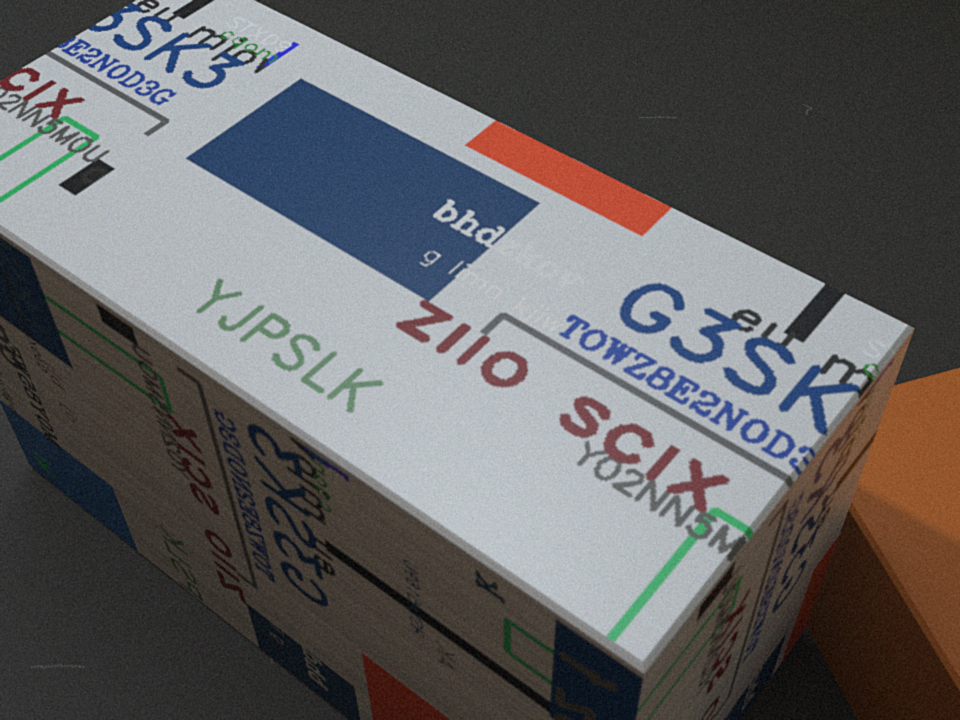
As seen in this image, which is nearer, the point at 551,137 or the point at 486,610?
the point at 486,610

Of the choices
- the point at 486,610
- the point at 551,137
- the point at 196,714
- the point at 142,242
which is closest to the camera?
the point at 486,610

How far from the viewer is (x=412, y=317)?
181mm

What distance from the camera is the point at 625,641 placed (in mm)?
147

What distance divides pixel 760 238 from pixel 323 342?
168mm

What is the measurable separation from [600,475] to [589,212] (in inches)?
1.94

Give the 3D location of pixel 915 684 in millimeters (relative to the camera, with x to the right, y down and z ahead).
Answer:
(71, 53, 207)

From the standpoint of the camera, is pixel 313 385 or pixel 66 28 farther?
pixel 66 28

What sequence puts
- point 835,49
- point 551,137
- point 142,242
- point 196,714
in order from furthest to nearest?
point 835,49, point 551,137, point 196,714, point 142,242

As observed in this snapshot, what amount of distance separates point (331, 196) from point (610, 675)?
8.7cm

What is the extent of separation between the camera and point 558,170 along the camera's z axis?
201mm

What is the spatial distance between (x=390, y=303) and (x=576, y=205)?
0.034m

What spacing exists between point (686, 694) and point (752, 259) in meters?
0.063

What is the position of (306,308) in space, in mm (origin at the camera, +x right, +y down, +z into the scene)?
(-25, -7, 182)

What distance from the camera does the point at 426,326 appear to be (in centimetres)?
18.0

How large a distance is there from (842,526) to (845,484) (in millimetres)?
24

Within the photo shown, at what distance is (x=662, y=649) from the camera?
14.7 centimetres

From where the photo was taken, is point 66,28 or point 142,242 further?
point 66,28

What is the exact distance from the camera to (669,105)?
0.351 m

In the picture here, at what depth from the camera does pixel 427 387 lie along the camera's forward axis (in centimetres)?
17.2

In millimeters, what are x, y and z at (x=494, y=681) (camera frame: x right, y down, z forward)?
(2, 44, 176)

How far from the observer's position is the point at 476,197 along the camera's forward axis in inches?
7.76

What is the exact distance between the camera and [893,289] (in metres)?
0.304
